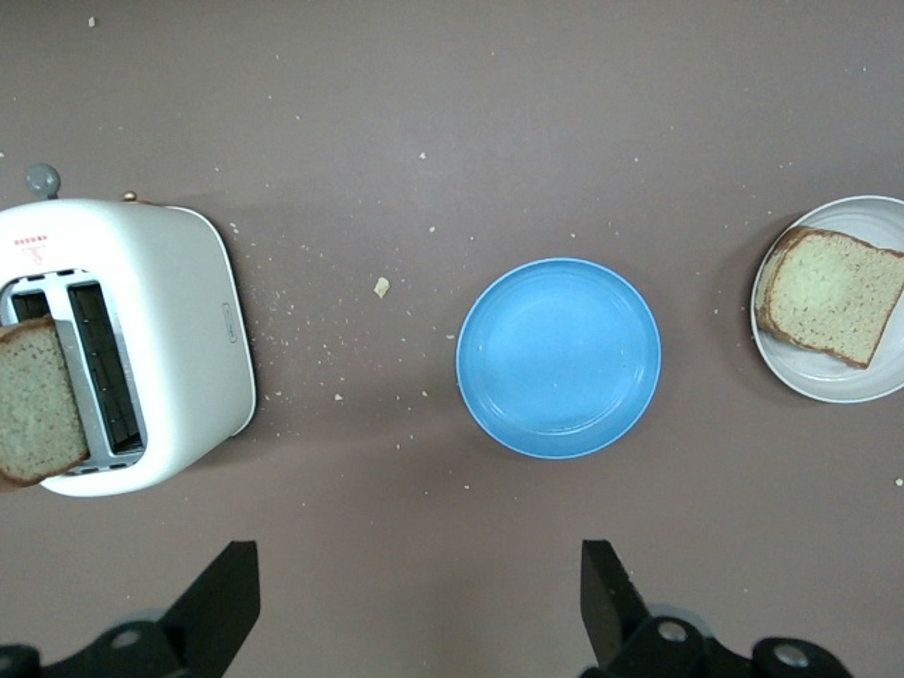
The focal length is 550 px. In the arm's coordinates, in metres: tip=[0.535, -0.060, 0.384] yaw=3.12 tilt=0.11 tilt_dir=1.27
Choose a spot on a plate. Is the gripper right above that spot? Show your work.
Plate: pixel (560, 352)
Where the gripper would land: (457, 336)
Offset right in the image: about 0.101 m
Offset up in the image: about -0.020 m
Image right, in the arm's axes = (cos(yaw), sin(yaw)) = (cos(3.12), sin(3.12)) = (-1.000, 0.022)
Image up, in the arm's axes = (-sin(yaw), cos(yaw)) = (-0.022, -1.000)
Move = offset right * image right + offset up * image up = 0.101 * (-1.000, 0.022) + (-0.020) * (-0.022, -1.000) = (-0.101, 0.022) m
New position = tip + move = (0.535, -0.060) + (-0.101, 0.022) = (0.434, -0.038) m
Length of the move = sqrt((-0.101)^2 + 0.022^2) = 0.103 m
Lined up (within 0.02 m)? 0.103 >= 0.02, so no
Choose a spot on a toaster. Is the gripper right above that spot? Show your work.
Toaster: pixel (133, 281)
Where the gripper would land: (457, 336)
Offset right in the image: about -0.226 m
Offset up in the image: about 0.067 m
Image right, in the arm's axes = (cos(yaw), sin(yaw)) = (cos(3.12), sin(3.12)) = (-1.000, 0.022)
Image up, in the arm's axes = (-sin(yaw), cos(yaw)) = (-0.022, -1.000)
Move = offset right * image right + offset up * image up = -0.226 * (-1.000, 0.022) + 0.067 * (-0.022, -1.000) = (0.225, -0.072) m
New position = tip + move = (0.535, -0.060) + (0.225, -0.072) = (0.760, -0.132) m
Length of the move = sqrt(0.225^2 + (-0.072)^2) = 0.236 m
Lined up (within 0.02 m)? 0.236 >= 0.02, so no
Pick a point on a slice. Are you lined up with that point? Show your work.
Slice: pixel (43, 437)
Where the gripper would land: (457, 336)
Offset right in the image: about -0.282 m
Offset up in the image: about -0.037 m
Image right, in the arm's axes = (cos(yaw), sin(yaw)) = (cos(3.12), sin(3.12)) = (-1.000, 0.022)
Image up, in the arm's axes = (-sin(yaw), cos(yaw)) = (-0.022, -1.000)
Move = offset right * image right + offset up * image up = -0.282 * (-1.000, 0.022) + (-0.037) * (-0.022, -1.000) = (0.283, 0.031) m
New position = tip + move = (0.535, -0.060) + (0.283, 0.031) = (0.818, -0.029) m
Length of the move = sqrt(0.283^2 + 0.031^2) = 0.285 m
Lined up (within 0.02 m)? 0.285 >= 0.02, so no
